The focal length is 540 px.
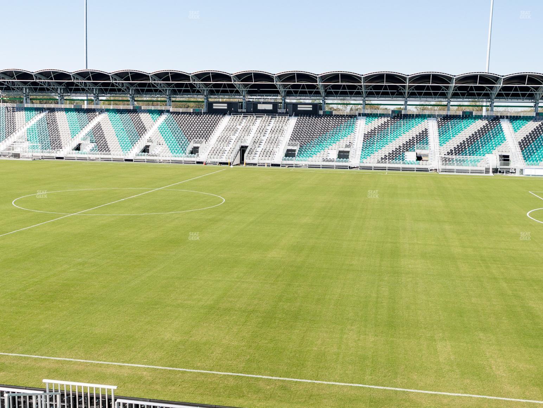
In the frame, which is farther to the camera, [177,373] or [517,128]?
[517,128]

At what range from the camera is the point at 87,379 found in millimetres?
10374

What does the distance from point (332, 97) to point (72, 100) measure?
37.9 meters

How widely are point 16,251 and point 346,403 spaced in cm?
1462

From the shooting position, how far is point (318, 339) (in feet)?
40.6

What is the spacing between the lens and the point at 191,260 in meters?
18.7

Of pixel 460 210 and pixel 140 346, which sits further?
pixel 460 210

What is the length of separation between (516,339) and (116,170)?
43788mm

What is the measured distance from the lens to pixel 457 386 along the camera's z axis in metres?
10.3

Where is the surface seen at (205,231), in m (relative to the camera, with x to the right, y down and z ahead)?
(-2.84, 1.18, 23.65)

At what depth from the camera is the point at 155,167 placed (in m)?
54.9

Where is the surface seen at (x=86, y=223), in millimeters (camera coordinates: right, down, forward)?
(-8375, 883, 24767)

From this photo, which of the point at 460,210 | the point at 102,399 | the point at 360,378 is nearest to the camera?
the point at 102,399

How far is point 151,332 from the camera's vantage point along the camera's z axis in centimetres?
1262

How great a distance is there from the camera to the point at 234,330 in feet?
42.2

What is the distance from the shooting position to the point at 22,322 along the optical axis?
1311 cm

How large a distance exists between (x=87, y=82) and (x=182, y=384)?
228ft

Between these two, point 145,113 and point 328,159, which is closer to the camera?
point 328,159

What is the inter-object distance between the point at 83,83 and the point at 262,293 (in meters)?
66.4

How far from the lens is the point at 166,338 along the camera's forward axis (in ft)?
40.4

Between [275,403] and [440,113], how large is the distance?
2560 inches

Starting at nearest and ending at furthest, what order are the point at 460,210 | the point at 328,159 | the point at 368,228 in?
the point at 368,228 < the point at 460,210 < the point at 328,159

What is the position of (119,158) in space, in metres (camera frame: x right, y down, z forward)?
(-17.56, -5.26, 63.17)
